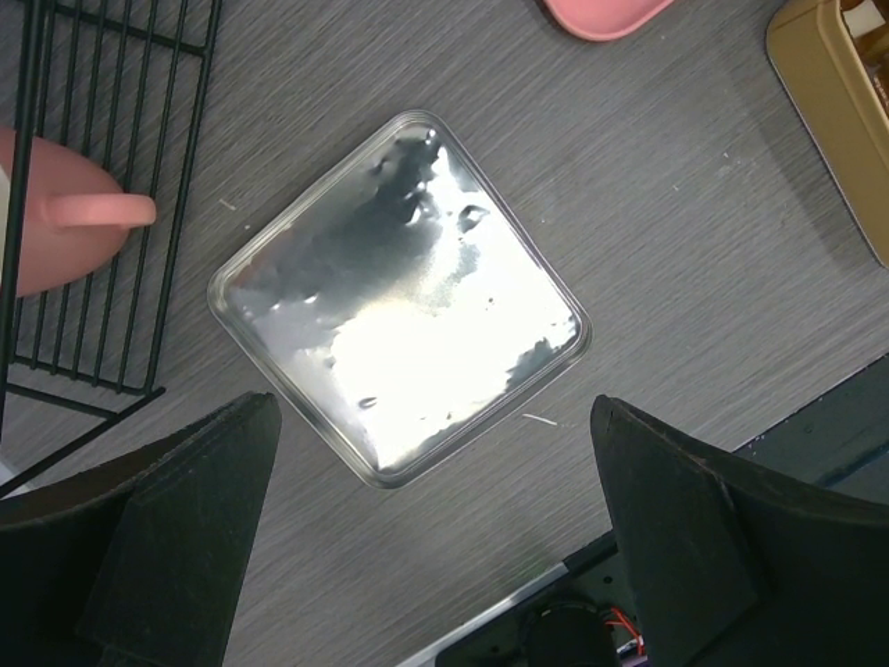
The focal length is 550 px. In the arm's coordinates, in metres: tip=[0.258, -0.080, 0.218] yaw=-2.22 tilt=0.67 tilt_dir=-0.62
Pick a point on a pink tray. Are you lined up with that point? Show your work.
Pink tray: at (593, 20)
Going straight down, the gripper lands at: (444, 300)
Offset right in the picture: about 0.084 m
Offset up in the picture: about 0.162 m
Picture right, in the arm's axes = (cos(yaw), sin(yaw)) = (cos(-2.22), sin(-2.22)) = (-0.605, -0.797)
Picture up, in the arm's axes = (-sin(yaw), cos(yaw)) = (0.797, -0.605)
Move = offset right * picture right + offset up * picture up = 0.084 * (-0.605, -0.797) + 0.162 * (0.797, -0.605) = (0.078, -0.165) m
New position = tip + move = (0.258, -0.080) + (0.078, -0.165) = (0.336, -0.245) m
Distance to move = sqrt(0.078^2 + (-0.165)^2) = 0.183 m
Lined up (within 0.02 m)? 0.183 >= 0.02, so no
